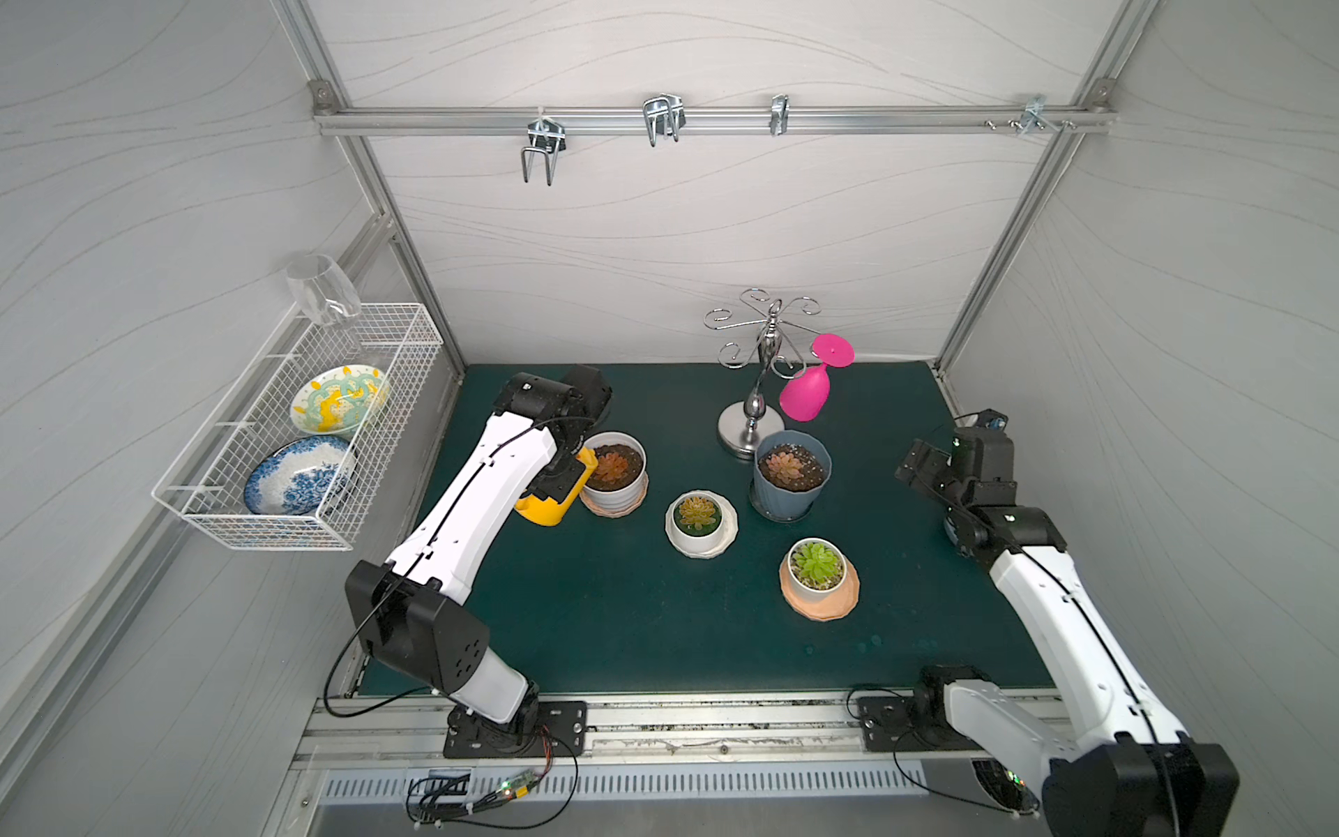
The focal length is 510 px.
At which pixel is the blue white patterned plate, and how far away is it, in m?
(301, 476), 0.644 m
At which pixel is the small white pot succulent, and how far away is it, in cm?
(703, 524), 89.6 cm
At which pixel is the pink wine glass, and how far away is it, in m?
(805, 395), 0.965 m
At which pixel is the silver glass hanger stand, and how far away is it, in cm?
(750, 427), 109.4 cm
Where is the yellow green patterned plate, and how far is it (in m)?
(341, 398), 0.723 m
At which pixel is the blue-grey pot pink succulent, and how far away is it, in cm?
(792, 466), 93.1 cm
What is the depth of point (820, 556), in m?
0.81
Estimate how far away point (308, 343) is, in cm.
72.6
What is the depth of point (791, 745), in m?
0.74
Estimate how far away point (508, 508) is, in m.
0.50
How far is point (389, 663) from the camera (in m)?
0.45
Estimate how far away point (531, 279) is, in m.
1.08
